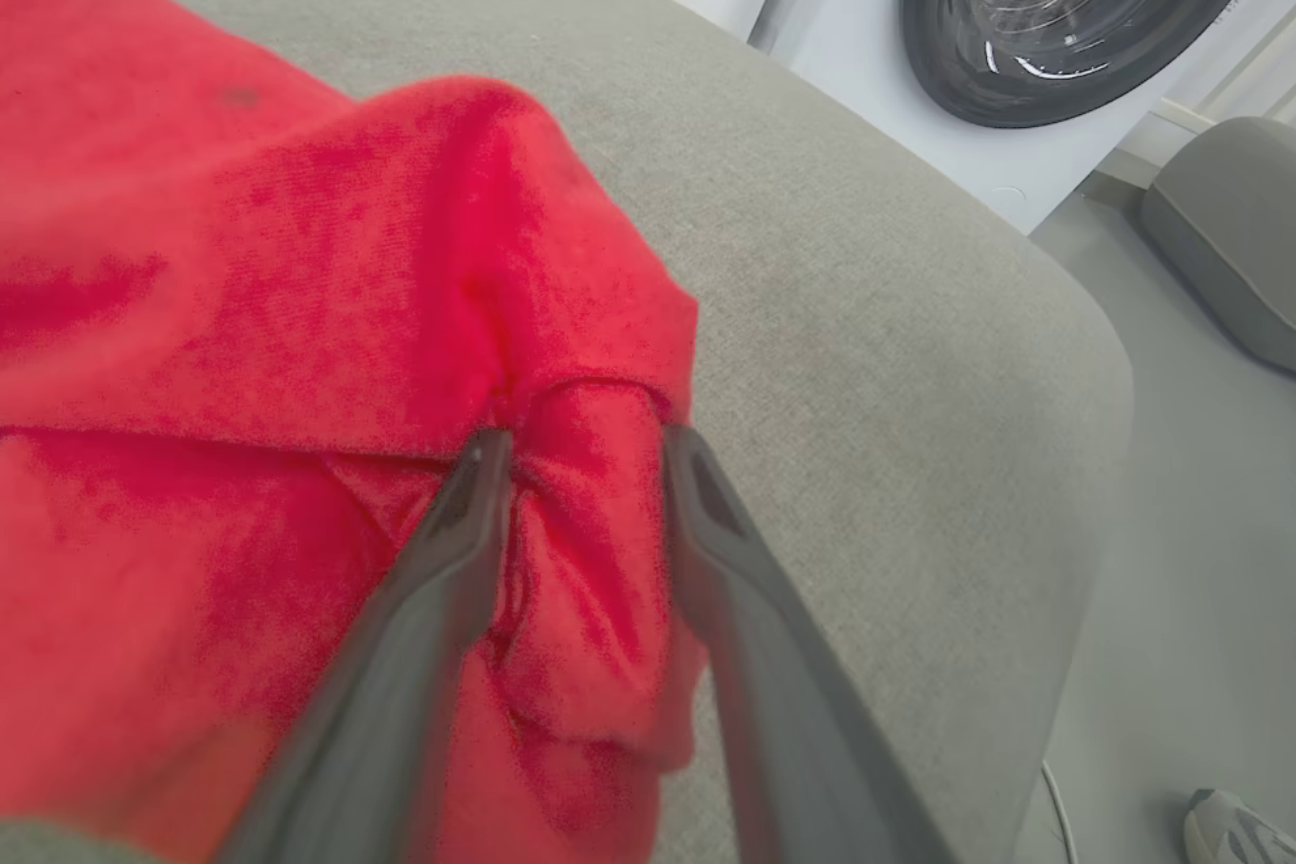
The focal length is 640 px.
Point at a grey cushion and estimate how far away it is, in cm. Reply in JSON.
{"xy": [1292, 252], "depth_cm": 125.6}
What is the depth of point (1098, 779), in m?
0.576
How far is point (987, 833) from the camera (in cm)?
16.5
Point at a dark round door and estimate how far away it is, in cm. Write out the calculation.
Pixel: (1058, 30)
Opposite edges: (901, 40), (1195, 40)
Size in pixels = 1195 - 901 = 294 px
Real size ≈ 33.2 cm
Distance from the camera = focal length × real size / size in pixels = 640 × 33.2 / 294 = 72.3 cm
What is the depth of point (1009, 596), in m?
0.212
